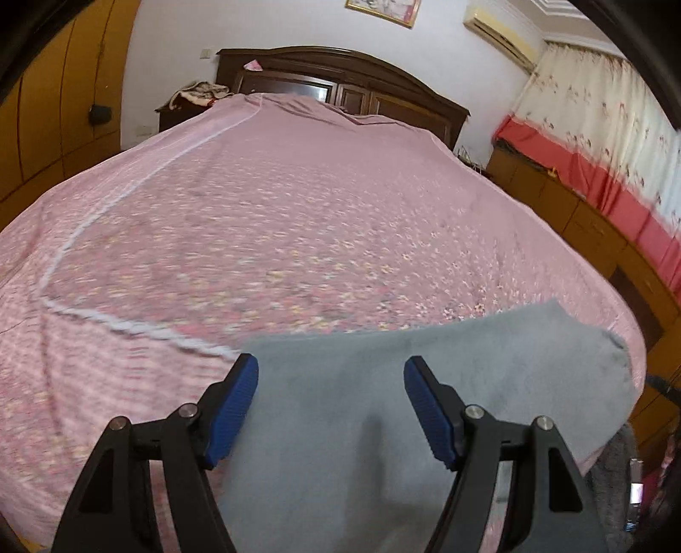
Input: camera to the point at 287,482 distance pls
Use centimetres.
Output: around 11.6 cm
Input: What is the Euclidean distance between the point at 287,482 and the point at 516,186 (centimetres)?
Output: around 255.1 cm
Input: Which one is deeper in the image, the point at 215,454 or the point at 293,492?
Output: the point at 293,492
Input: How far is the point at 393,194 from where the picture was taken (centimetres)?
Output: around 50.0 cm
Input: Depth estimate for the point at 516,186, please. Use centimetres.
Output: around 175.5 cm
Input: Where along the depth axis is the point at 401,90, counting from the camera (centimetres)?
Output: around 172.0 cm
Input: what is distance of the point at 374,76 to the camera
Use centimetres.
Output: around 164.3 cm
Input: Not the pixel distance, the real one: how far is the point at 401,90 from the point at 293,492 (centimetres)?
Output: around 250.7 cm
